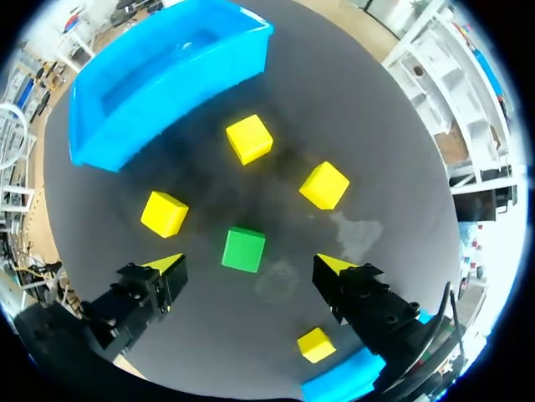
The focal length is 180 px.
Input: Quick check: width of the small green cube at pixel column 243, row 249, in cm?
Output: Approx. 2.9 cm
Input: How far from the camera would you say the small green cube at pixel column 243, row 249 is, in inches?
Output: Approx. 5.2 in
